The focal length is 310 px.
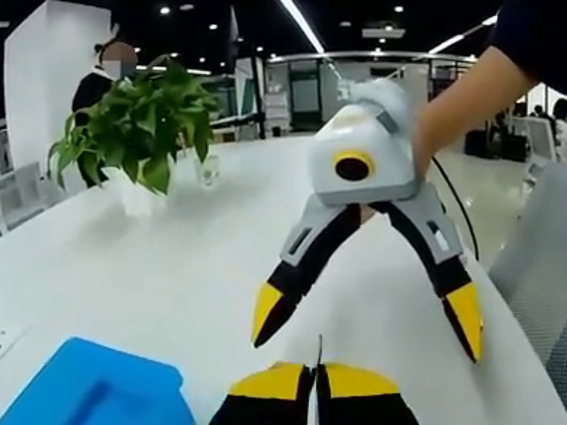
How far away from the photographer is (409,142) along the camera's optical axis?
0.21 m

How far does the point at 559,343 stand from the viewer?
18.5 cm

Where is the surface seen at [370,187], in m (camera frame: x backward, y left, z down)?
(-0.209, -0.061, -0.018)

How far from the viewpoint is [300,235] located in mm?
247

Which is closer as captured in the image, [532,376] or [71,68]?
[532,376]

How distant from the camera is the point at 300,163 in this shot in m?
1.03

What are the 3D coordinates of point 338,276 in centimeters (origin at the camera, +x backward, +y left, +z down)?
(-35.8, -6.6, 7.7)

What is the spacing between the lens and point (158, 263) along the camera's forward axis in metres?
0.43

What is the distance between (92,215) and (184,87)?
0.42 m

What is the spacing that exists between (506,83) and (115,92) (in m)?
0.72

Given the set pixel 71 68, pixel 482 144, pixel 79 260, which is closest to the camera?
pixel 79 260

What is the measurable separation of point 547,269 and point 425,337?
0.550 feet

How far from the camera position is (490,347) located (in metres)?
0.21

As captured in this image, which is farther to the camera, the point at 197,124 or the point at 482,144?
the point at 482,144

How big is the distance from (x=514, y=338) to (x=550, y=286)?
3.26 inches

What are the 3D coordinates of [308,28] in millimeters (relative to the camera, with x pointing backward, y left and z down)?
(-4828, -377, -3348)

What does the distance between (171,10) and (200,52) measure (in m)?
1.24

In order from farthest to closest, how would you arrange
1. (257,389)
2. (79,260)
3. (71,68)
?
(71,68), (79,260), (257,389)

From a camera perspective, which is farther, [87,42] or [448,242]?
[87,42]

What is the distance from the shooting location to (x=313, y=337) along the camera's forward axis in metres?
0.27

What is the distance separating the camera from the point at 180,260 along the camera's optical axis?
0.43 m

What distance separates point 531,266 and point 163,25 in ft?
16.92

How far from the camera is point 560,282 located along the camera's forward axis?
0.706 ft
